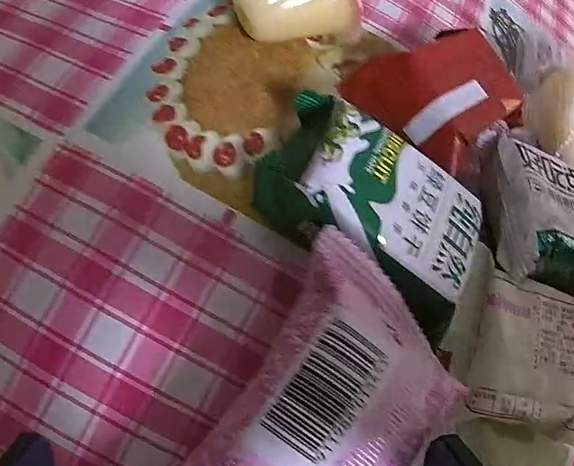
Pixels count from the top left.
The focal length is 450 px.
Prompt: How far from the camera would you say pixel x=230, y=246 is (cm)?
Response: Approximately 14 cm.

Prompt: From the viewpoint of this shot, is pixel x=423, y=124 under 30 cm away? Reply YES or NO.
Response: YES.

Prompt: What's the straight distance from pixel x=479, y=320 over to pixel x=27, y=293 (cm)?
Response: Approximately 15 cm.

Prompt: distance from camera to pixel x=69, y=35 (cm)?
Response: Approximately 15 cm.

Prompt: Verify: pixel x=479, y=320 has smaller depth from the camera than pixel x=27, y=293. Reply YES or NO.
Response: NO.

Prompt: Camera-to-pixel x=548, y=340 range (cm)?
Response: Approximately 14 cm.

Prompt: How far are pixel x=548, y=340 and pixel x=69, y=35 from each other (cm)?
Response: Approximately 21 cm.

